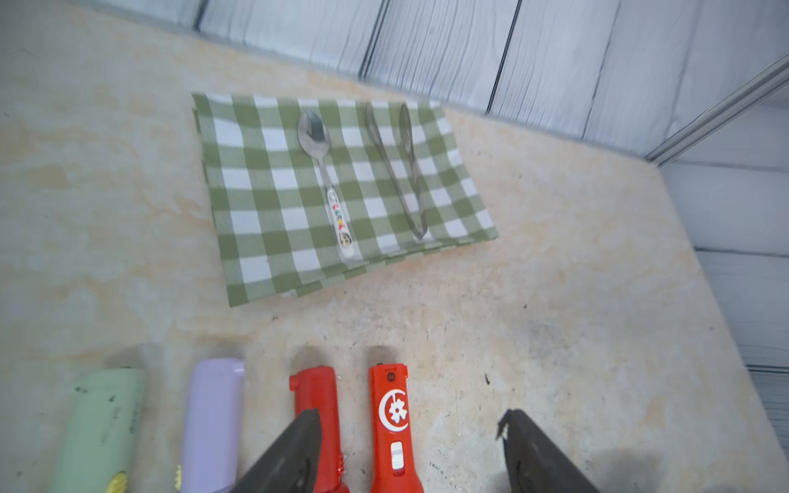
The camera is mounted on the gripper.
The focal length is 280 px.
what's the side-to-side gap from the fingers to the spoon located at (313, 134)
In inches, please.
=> 4.2 inches to the left.
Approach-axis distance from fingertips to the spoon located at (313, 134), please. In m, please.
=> Around 0.290 meters.
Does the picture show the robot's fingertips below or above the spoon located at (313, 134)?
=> Below.
